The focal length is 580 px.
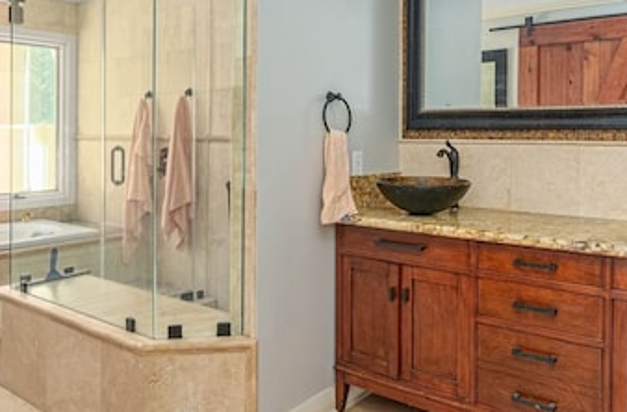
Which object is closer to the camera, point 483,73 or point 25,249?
point 483,73

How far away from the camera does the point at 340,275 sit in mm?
2737

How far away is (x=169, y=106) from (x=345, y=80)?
2.69 ft

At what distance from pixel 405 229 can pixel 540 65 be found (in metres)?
1.05

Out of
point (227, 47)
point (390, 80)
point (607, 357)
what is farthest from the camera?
point (390, 80)

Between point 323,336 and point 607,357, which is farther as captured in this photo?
point 323,336

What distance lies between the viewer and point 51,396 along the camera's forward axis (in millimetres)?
2891

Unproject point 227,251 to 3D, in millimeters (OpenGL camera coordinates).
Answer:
(-353, -179, -2504)

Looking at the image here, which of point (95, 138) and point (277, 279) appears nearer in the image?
point (277, 279)

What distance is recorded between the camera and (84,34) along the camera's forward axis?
121 inches

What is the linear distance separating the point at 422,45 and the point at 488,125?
582 millimetres

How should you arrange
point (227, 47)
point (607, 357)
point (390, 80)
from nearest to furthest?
point (607, 357) → point (227, 47) → point (390, 80)

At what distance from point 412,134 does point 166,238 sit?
1372mm

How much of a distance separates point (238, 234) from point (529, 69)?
156cm

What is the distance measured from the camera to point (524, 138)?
2701mm

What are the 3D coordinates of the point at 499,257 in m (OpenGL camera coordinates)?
(0.72, -0.19, -2.19)

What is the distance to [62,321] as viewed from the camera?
109 inches

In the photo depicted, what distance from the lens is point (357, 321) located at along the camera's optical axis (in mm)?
2697

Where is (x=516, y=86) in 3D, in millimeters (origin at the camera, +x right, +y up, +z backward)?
(994, 584, -2690)

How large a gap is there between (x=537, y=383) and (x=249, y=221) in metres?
1.25

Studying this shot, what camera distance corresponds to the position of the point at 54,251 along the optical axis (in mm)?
3272

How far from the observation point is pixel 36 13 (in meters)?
3.10

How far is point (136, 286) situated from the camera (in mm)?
2745
